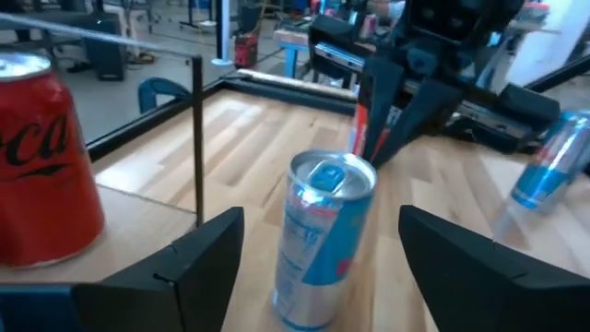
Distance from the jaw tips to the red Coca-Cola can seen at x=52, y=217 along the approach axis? 0.061 metres
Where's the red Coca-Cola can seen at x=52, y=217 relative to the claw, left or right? left
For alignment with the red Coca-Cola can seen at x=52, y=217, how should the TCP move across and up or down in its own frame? 0.159 metres left, 0.034 metres down
